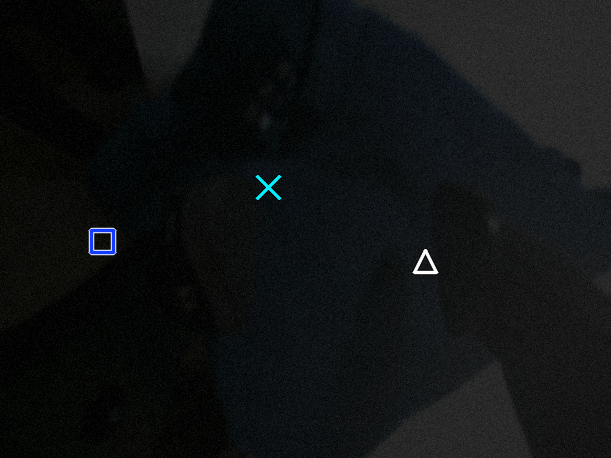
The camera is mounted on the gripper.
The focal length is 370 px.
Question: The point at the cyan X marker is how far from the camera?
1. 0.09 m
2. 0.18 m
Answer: 2.

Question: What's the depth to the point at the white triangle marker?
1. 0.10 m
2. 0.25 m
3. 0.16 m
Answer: 3.

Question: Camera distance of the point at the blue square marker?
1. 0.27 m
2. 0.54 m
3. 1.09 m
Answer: 3.

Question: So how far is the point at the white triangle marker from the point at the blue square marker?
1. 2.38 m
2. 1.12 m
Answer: 2.

